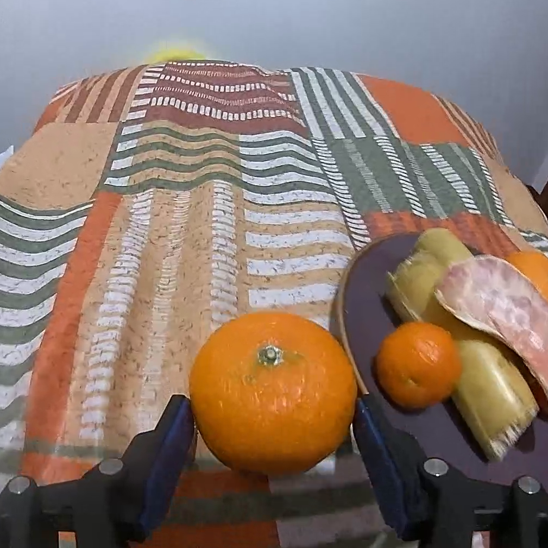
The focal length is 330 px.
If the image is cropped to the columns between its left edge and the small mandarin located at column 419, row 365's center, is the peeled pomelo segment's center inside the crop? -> no
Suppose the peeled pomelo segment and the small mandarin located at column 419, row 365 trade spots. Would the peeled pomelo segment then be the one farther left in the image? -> yes
